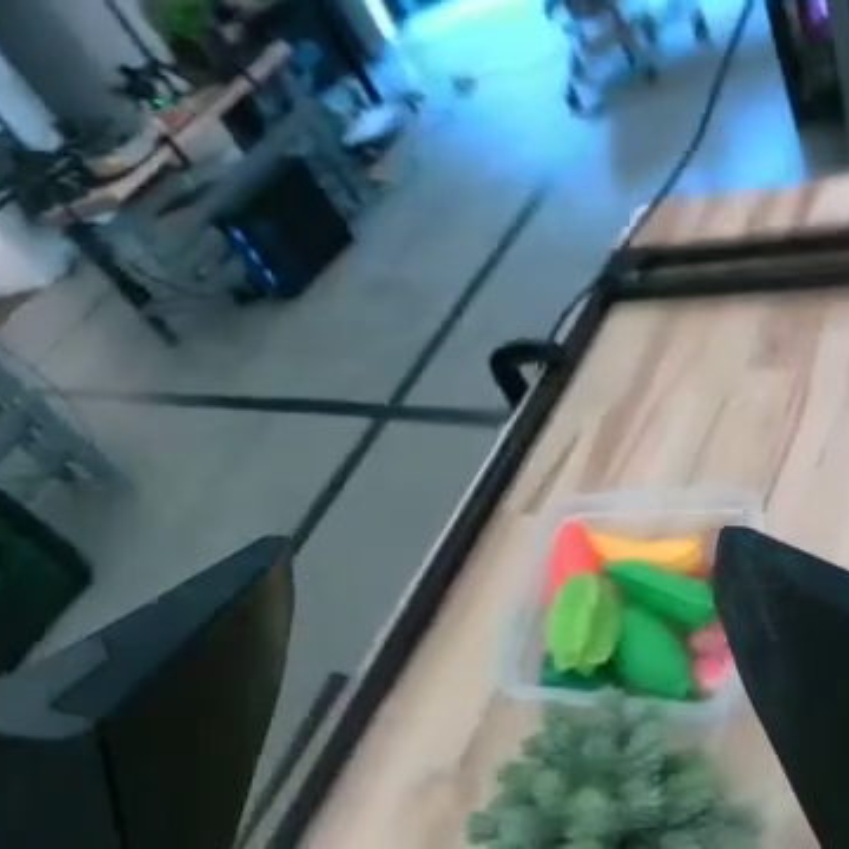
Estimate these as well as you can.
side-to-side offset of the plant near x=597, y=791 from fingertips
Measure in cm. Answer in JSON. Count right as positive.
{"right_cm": 6.8}
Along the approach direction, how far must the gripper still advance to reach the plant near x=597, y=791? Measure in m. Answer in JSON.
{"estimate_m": 0.183}
